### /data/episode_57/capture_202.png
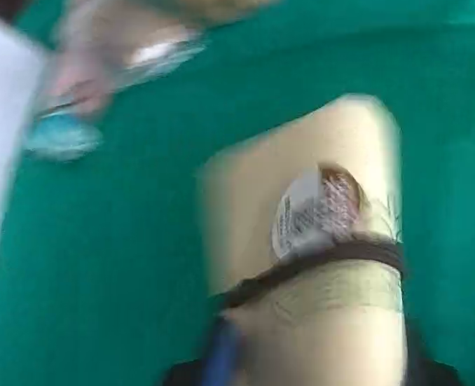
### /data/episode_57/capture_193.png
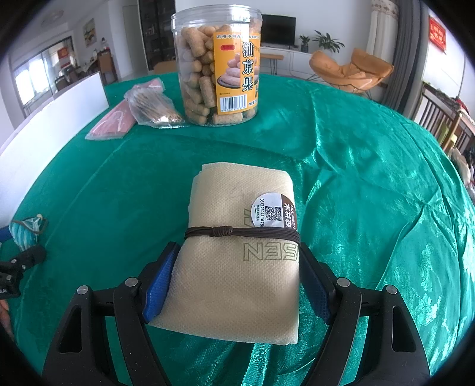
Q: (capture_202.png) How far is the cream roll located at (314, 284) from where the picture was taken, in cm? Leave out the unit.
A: 10.1
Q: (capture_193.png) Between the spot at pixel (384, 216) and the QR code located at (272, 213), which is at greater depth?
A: spot at pixel (384, 216)
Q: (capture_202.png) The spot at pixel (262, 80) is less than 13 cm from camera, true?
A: no
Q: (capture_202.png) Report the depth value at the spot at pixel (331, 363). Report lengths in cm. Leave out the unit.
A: 9.1
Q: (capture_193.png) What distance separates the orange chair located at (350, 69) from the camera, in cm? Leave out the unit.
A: 125.4
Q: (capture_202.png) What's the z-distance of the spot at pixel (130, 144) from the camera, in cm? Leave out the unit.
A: 26.6
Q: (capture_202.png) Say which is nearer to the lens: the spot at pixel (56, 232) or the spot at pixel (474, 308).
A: spot at pixel (474, 308)
